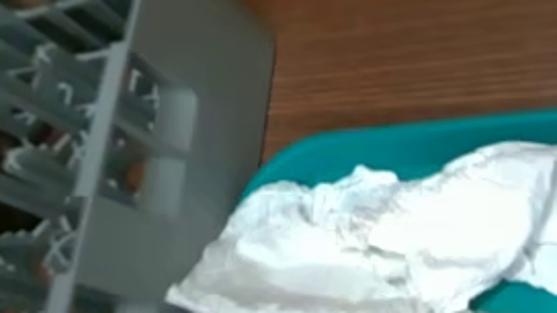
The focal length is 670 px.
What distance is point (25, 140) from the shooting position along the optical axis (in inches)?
16.47

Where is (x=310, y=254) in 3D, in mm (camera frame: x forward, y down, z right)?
(281, 41, 13)

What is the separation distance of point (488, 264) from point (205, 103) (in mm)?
143

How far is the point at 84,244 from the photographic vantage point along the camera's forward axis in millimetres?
240

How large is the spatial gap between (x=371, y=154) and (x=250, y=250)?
0.227 ft

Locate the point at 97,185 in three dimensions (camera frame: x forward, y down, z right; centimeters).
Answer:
(24.9, 1.1, -6.8)

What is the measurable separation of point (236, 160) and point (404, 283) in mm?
111

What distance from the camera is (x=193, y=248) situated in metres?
0.294

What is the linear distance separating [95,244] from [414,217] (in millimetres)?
121

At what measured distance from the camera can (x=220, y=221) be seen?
1.024 ft

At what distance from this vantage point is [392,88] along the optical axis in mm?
322

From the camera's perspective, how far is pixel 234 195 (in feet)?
1.061

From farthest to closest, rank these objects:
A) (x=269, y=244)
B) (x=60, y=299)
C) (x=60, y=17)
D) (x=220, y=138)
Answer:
(x=60, y=17) → (x=220, y=138) → (x=269, y=244) → (x=60, y=299)

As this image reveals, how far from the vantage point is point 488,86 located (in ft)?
0.980

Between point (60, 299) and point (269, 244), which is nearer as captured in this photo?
point (60, 299)

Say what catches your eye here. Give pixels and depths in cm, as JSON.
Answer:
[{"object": "napkin", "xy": [424, 252], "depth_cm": 25.2}]

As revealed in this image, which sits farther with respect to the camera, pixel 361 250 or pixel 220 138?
pixel 220 138

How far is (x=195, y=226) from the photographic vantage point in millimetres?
298
